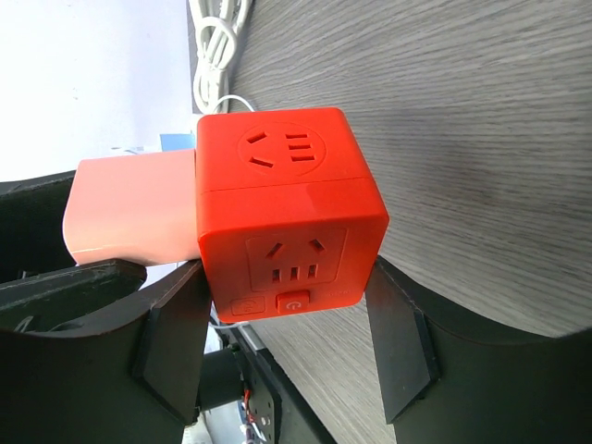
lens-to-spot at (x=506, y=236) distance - 13.2 centimetres.
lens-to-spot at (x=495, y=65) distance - 12.9 centimetres.
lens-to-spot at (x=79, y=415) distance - 6.2 centimetres.
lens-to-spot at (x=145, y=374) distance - 8.1 centimetres.
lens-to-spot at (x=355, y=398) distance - 23.8 centimetres.
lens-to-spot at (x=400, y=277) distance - 11.6 centimetres.
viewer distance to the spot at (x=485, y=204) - 13.8 centimetres.
